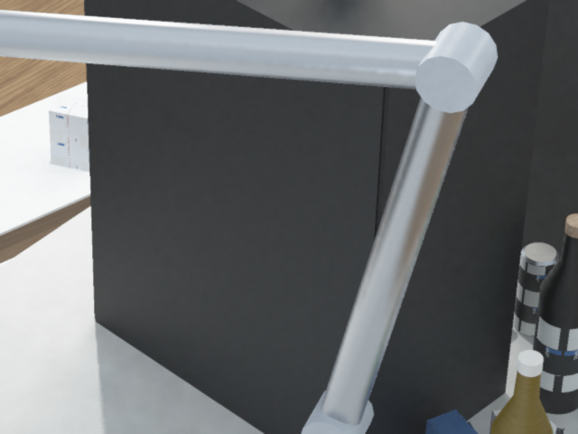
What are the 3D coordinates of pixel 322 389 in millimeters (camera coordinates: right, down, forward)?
(43, 221, 2807)

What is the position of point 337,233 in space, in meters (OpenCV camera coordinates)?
(0.059, 0.020, 2.650)

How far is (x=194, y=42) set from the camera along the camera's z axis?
8.024ft

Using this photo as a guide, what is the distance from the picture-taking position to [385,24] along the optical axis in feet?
8.404

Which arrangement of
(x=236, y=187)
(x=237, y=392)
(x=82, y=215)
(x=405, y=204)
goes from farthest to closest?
1. (x=82, y=215)
2. (x=237, y=392)
3. (x=236, y=187)
4. (x=405, y=204)

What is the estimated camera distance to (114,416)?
296.5cm

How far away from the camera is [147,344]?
305.5 cm

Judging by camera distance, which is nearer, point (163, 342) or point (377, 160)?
point (377, 160)

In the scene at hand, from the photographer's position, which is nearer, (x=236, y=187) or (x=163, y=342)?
(x=236, y=187)

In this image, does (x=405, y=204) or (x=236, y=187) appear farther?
(x=236, y=187)

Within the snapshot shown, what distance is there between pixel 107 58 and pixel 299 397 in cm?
59.0

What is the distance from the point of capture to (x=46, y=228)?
4.182 meters

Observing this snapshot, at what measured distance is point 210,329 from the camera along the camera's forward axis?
2.929 meters

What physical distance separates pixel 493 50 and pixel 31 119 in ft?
6.787

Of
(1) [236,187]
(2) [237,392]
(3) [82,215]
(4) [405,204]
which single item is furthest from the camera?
(3) [82,215]

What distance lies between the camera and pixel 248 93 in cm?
265.6

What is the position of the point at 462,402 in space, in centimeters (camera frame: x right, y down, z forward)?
(23.4, 25.0, 294.4)

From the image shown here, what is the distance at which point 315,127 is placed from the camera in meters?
2.594

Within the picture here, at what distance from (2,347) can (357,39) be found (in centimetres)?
91.9

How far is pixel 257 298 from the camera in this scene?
282.3 centimetres

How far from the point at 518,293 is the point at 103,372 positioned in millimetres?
596

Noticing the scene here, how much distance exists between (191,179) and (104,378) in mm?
368

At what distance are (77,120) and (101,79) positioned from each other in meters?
1.250
